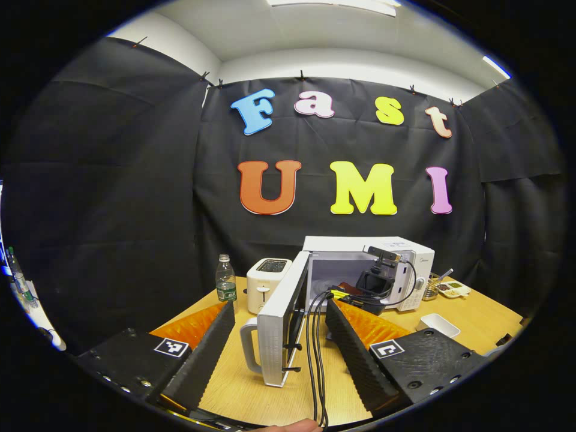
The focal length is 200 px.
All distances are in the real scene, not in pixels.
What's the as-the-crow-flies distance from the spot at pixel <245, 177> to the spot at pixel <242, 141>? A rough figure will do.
Best guess: 0.24 m.
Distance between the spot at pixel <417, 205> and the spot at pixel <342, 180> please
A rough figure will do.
Best guess: 0.42 m.
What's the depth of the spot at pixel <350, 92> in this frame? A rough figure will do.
Its depth is about 0.87 m.
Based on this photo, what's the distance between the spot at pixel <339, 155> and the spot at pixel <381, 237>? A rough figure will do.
About 0.50 m apart.
